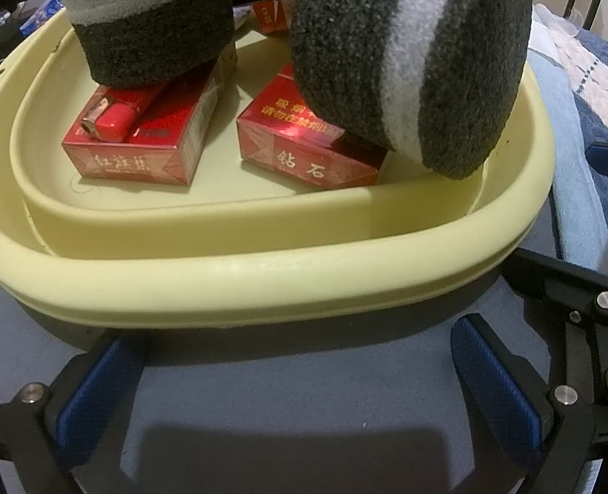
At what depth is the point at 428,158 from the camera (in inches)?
3.33

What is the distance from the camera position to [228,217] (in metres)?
0.09

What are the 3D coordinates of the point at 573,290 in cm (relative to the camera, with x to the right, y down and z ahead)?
(9.8, 1.9, 10.1)

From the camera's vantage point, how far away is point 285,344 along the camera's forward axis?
118 millimetres

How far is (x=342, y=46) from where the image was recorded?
75mm

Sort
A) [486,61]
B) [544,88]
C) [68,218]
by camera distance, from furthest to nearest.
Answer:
1. [544,88]
2. [68,218]
3. [486,61]

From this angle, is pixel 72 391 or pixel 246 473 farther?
pixel 246 473

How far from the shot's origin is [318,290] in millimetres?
75

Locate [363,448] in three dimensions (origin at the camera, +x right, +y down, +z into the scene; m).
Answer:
(0.019, 0.066, 0.101)

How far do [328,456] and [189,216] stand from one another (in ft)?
0.28

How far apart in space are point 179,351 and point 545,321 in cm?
14.4

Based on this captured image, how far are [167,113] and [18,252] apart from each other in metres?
0.08

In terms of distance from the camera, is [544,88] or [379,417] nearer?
[379,417]

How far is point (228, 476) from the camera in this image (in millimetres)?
94

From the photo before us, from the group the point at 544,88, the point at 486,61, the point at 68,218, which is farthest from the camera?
the point at 544,88

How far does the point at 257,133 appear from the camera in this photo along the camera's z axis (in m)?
0.12

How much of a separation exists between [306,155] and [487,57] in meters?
0.07

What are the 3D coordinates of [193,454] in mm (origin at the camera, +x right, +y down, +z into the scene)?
(-35, 69, 97)

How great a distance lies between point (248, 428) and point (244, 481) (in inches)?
0.74

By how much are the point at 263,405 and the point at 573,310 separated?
0.370 ft

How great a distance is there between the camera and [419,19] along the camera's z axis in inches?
2.45

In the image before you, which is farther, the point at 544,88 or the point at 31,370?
the point at 544,88

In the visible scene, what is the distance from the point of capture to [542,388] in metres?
0.07
